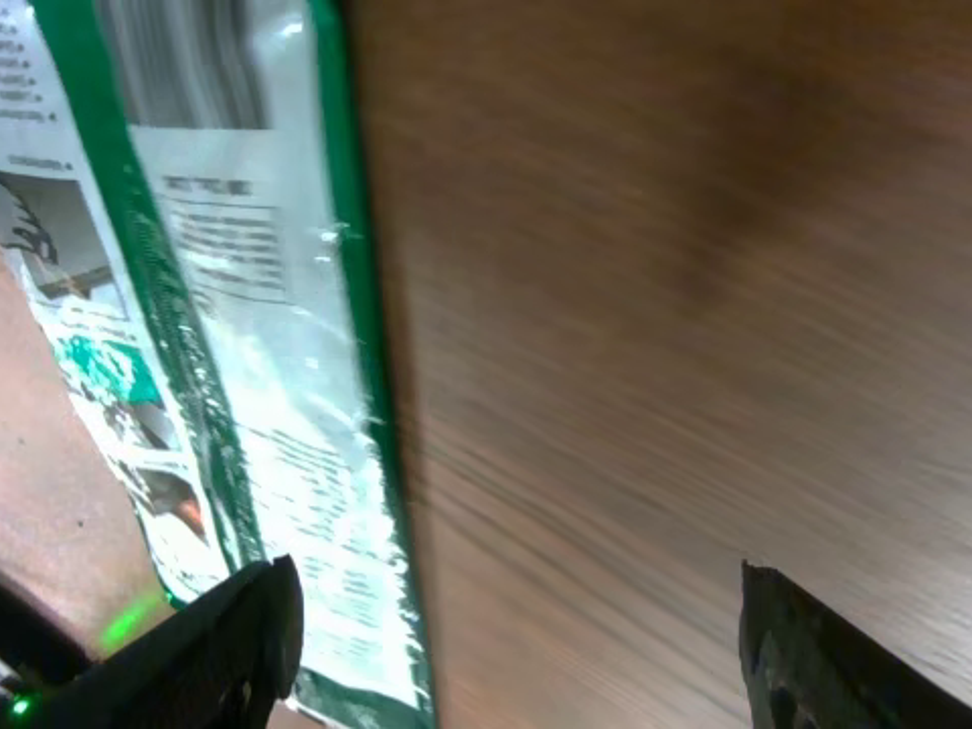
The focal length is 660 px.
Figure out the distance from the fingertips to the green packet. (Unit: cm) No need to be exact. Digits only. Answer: 14
